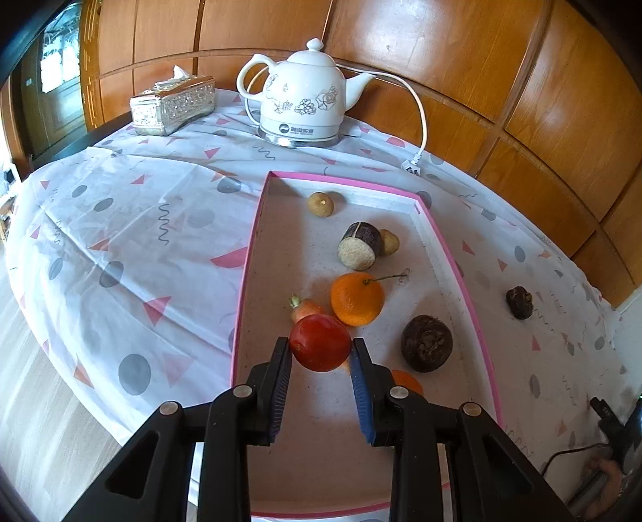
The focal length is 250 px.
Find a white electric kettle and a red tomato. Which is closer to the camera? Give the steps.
White electric kettle: pixel (306, 96), depth ≈ 30.0 cm
Red tomato: pixel (319, 341), depth ≈ 10.4 cm
Comparison: 10.4 < 30.0
Closer to the camera: red tomato
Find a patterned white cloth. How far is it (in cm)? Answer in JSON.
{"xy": [128, 243], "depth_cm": 19.4}
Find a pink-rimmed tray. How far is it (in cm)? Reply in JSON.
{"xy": [319, 468], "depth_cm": 12.1}
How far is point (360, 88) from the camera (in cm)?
32.3
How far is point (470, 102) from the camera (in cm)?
31.2
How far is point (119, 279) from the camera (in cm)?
16.9
